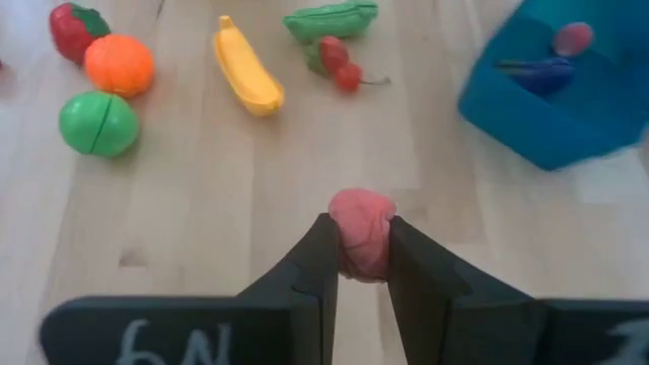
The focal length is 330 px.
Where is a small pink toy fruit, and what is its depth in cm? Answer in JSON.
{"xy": [575, 35], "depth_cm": 32.1}
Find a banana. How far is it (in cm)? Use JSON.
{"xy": [258, 89], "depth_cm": 26.6}
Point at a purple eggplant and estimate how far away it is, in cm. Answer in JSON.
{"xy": [542, 76], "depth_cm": 29.9}
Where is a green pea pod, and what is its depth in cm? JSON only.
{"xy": [341, 20], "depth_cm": 31.1}
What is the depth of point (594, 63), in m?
0.349
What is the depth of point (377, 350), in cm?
23.1
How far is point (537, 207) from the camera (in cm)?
28.7
